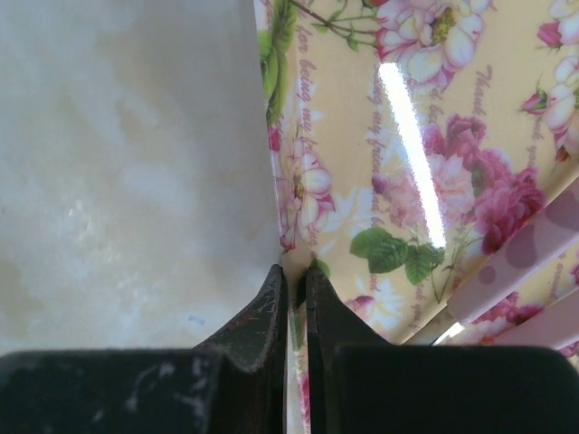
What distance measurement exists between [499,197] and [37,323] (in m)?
0.185

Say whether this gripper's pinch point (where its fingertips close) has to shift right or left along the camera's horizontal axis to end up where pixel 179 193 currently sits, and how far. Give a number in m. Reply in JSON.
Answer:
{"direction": "left", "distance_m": 0.043}

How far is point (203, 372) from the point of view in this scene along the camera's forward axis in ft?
0.108

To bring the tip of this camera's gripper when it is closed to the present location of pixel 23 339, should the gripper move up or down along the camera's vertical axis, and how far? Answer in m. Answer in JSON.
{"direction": "down", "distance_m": 0.028}

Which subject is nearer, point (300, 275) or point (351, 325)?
point (351, 325)

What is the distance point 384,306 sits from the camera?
0.157 m

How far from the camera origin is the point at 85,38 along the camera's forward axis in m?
0.118

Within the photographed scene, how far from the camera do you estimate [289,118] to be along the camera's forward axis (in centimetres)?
12.8

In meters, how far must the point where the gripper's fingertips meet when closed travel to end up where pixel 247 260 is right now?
0.022

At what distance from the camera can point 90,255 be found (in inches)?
5.82

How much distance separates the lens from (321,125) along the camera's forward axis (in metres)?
0.129

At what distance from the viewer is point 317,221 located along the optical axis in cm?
14.3

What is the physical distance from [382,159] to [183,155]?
2.67 inches

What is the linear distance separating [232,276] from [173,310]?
2.9 centimetres

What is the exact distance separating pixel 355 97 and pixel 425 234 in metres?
0.058

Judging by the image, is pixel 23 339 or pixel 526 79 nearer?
pixel 526 79

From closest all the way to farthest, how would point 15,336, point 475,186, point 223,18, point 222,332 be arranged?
point 222,332
point 223,18
point 475,186
point 15,336

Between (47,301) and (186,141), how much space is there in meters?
0.086

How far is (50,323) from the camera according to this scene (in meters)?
0.159

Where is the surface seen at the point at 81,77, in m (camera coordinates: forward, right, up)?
(0.123, -0.063, 0.043)

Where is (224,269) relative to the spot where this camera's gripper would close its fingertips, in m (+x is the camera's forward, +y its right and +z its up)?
(0.004, -0.030, 0.001)

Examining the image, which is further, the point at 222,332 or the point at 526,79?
the point at 526,79

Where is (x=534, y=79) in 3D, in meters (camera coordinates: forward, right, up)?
(0.125, 0.082, 0.046)

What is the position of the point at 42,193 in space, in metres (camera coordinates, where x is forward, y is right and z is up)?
(0.137, -0.084, 0.008)

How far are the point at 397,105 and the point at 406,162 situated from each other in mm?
20

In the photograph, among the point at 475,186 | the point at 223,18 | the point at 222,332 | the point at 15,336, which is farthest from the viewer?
the point at 15,336

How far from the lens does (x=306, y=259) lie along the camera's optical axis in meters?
0.146
